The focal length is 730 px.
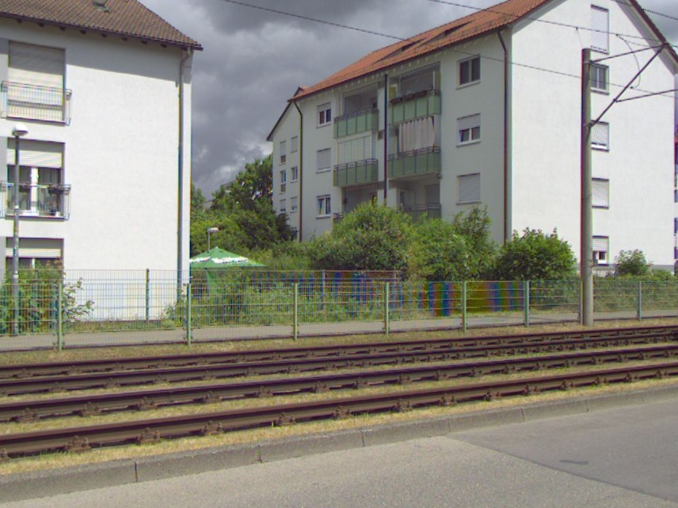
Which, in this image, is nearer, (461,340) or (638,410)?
(638,410)

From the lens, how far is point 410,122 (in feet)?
126

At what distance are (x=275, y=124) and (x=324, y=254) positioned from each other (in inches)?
1999

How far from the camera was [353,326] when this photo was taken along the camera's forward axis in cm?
1640

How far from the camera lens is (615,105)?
39.5 m

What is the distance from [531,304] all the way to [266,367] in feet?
50.4

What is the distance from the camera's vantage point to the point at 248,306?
17.9m

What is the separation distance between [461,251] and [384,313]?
9.60 metres

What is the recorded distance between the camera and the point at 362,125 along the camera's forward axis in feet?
136

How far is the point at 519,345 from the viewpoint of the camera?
49.0 ft

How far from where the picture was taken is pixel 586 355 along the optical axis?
13518 mm

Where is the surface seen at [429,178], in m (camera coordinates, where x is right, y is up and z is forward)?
(4.66, 3.89, 40.39)

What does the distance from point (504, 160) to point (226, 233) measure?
713 inches

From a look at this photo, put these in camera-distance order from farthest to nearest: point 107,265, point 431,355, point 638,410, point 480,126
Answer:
point 480,126, point 107,265, point 431,355, point 638,410

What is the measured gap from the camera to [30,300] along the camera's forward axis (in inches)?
557

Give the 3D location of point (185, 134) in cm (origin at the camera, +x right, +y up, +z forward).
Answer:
(-503, 377, 2350)

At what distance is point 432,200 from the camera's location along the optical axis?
129 feet

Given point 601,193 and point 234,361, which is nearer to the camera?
point 234,361

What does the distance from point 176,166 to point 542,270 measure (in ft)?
41.6

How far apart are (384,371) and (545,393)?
277 centimetres

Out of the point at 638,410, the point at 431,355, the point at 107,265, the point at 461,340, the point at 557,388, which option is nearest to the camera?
the point at 638,410

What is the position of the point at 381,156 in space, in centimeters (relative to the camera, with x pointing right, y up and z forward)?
(217, 511, 4083)

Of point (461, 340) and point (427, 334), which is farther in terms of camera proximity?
point (427, 334)
